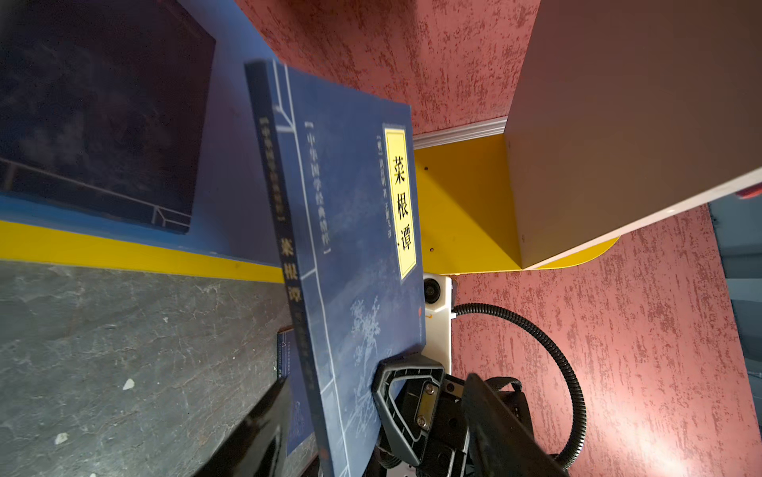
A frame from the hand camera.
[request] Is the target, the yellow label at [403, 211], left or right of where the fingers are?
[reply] right
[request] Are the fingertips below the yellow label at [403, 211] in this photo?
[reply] Yes.
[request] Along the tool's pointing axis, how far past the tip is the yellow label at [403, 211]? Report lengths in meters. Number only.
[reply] 0.11
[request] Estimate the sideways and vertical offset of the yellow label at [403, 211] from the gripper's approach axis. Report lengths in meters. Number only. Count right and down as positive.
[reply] 0.02, -0.02
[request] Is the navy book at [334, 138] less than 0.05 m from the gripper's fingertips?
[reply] No.
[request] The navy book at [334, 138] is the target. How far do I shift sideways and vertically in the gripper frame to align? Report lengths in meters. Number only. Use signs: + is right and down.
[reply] -0.02, -0.07
